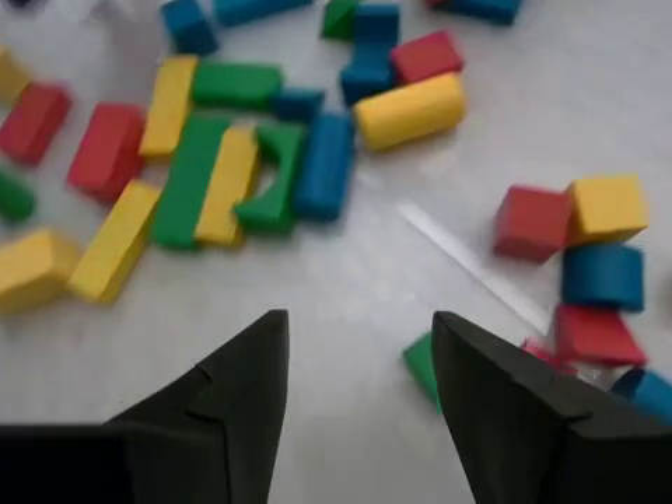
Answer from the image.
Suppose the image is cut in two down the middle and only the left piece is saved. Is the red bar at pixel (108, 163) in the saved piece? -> yes
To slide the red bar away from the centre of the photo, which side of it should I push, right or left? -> right
